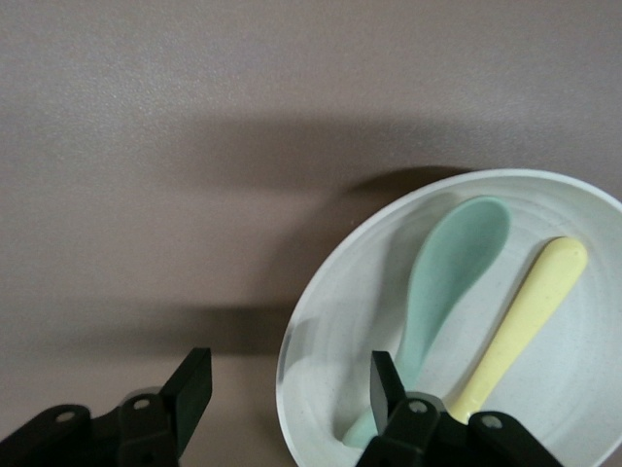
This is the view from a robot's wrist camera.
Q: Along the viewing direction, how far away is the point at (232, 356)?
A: 190 mm.
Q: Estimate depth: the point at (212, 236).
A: 171 mm.
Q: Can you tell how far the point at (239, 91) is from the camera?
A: 156 mm.
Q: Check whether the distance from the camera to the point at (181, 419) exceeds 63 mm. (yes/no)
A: Yes.
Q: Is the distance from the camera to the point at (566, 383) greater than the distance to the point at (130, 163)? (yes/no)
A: Yes.
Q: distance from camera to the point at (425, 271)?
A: 175 mm.
